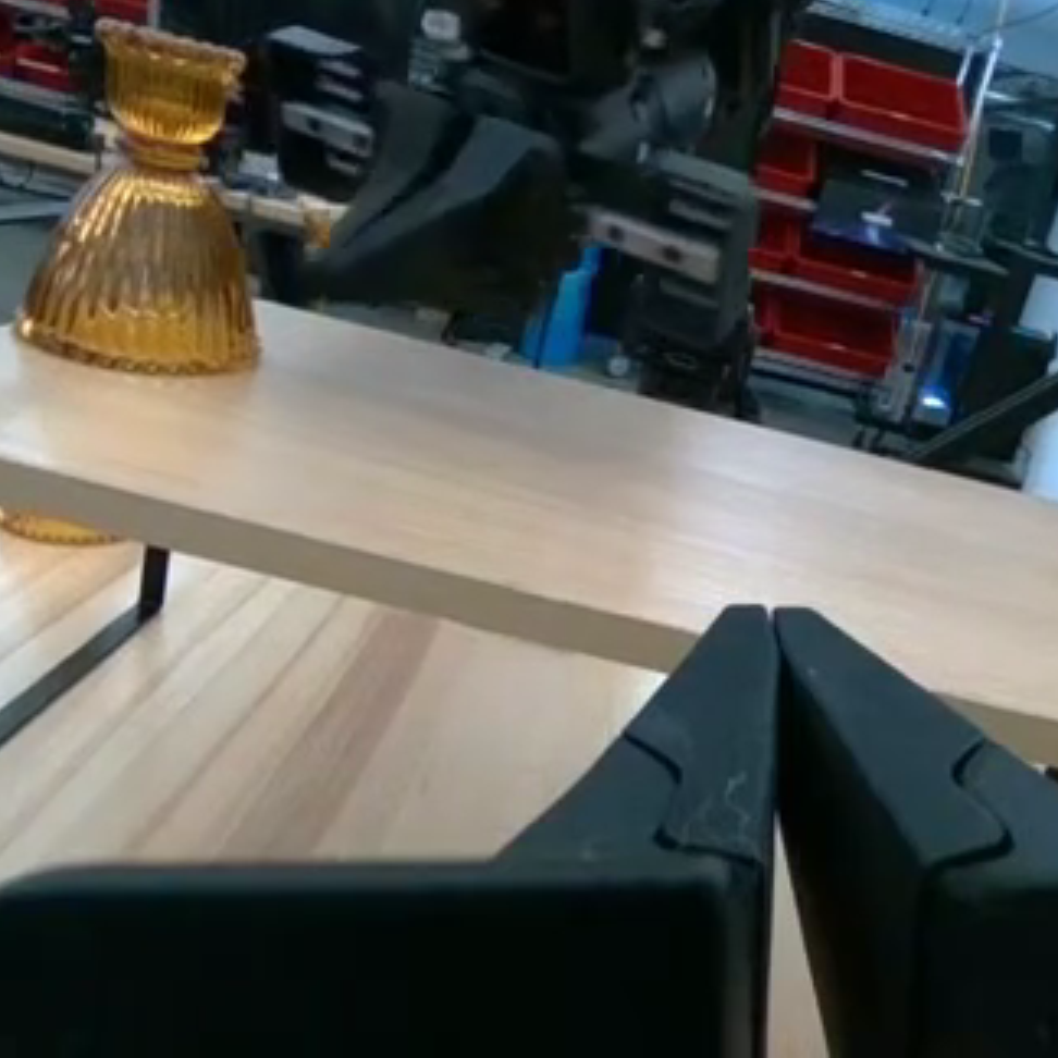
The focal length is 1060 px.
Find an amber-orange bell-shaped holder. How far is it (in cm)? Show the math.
Position in the image: (135, 305)
Edges: (129, 371), (214, 46)
Span in pixels = √((214 − 129)² + (371 − 46)²) = 336 px
Actual span ≈ 9.4 cm
Depth = focal length × actual span ÷ span in pixels = 1060 × 9.4 ÷ 336 = 29.7 cm
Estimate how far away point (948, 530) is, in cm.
34.8
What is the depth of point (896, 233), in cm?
401.3
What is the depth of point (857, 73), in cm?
392.9
